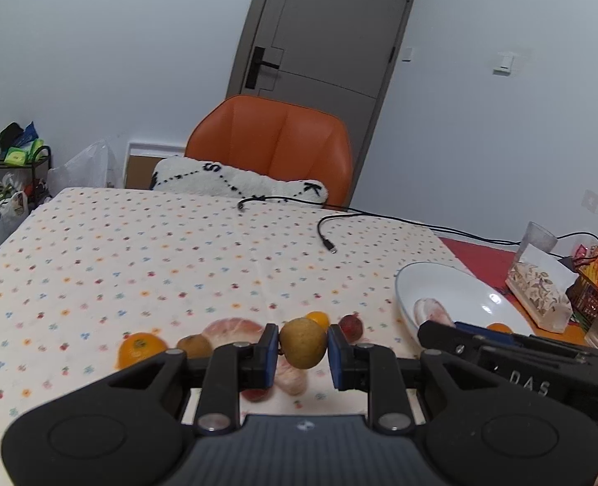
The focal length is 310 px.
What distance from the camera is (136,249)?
32.2 centimetres

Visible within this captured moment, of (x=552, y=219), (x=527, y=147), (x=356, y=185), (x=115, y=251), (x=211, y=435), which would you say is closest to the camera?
(x=211, y=435)

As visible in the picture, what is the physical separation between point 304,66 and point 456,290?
5.021 ft

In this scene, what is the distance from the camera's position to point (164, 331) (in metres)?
0.23

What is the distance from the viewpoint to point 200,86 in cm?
142.5

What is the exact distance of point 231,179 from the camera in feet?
2.60

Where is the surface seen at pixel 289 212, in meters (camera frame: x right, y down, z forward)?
(-0.017, -0.052, 0.523)

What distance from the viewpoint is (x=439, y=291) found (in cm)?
37.6

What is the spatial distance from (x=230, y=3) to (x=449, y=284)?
1.65m

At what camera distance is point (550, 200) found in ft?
2.38

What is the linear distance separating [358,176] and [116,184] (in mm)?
1424

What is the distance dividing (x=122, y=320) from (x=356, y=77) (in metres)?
1.77

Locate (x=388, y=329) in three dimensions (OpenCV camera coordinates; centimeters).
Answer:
(9.5, 9.1, 30.9)

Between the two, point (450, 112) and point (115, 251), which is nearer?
point (115, 251)

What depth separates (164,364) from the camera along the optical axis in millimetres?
85

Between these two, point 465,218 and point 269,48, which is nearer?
point 465,218

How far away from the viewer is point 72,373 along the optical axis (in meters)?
0.17

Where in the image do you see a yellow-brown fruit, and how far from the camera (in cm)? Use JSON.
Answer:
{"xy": [303, 343], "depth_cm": 13.9}
